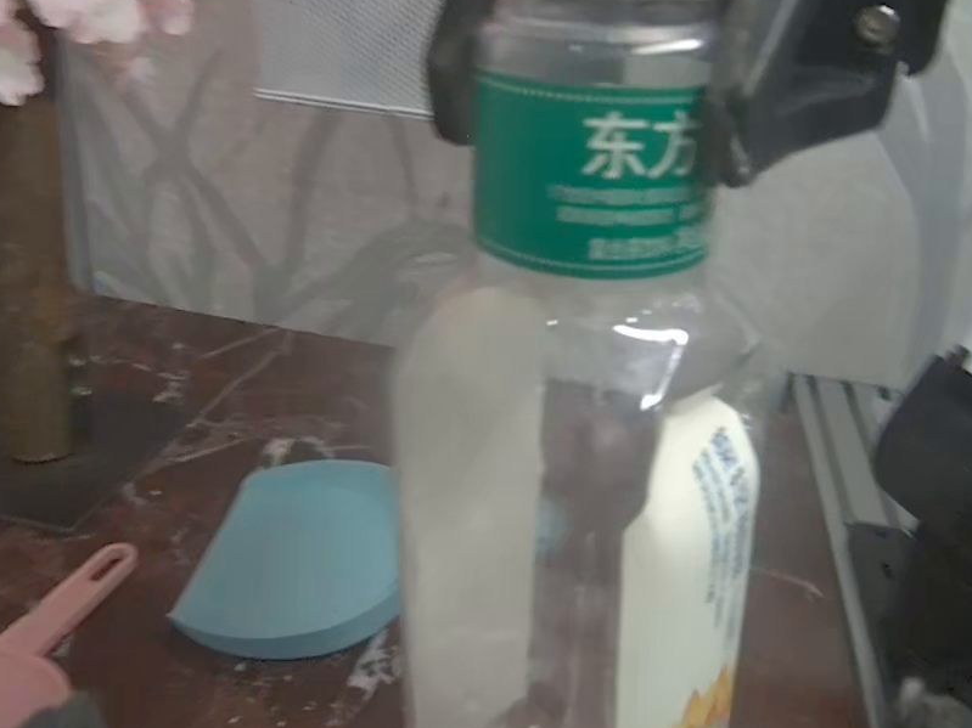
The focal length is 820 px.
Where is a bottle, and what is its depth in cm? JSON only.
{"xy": [582, 390], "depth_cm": 12.4}
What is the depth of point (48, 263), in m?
0.509
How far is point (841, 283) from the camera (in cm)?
70.5
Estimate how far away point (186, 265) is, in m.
0.856
